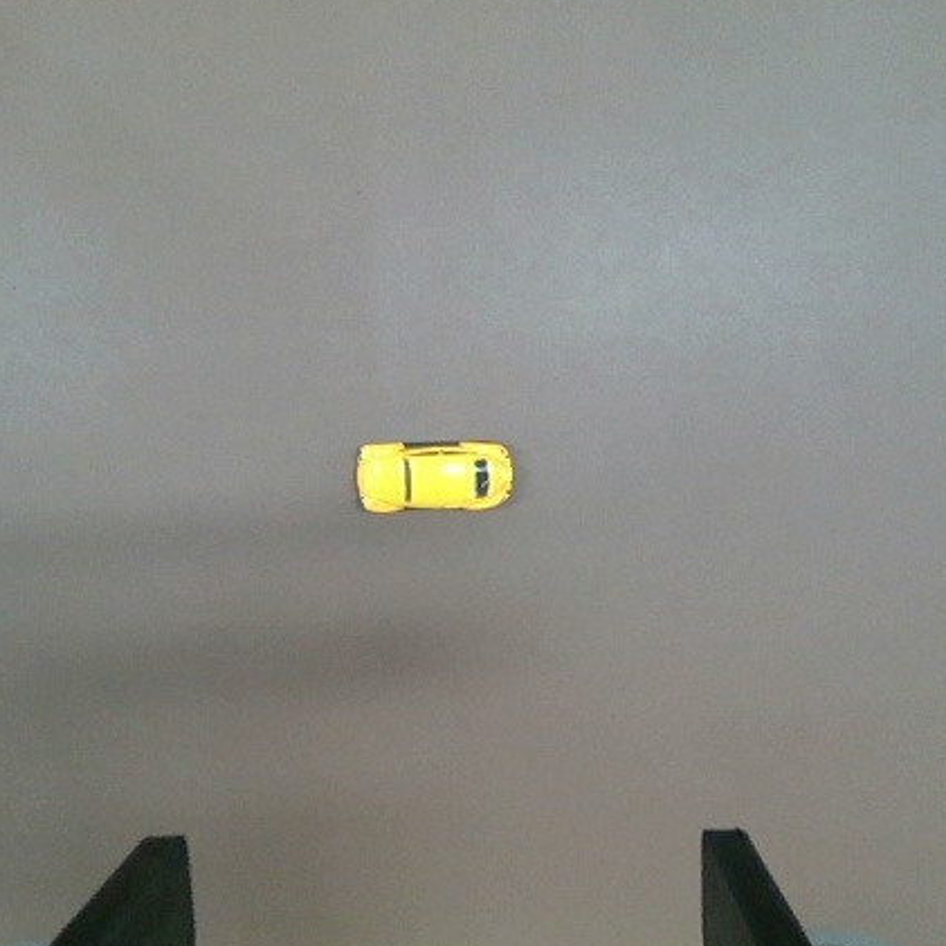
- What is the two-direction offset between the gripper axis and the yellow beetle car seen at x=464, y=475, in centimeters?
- You'd move 1.3 centimeters left and 4.7 centimeters up.
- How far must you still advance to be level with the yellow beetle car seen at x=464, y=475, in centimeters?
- I'd say 42.3 centimeters.
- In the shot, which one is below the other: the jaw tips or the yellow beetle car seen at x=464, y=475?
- The jaw tips appear below the yellow beetle car seen at x=464, y=475 in the shot.
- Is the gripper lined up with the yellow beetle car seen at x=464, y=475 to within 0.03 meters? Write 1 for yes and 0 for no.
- 0
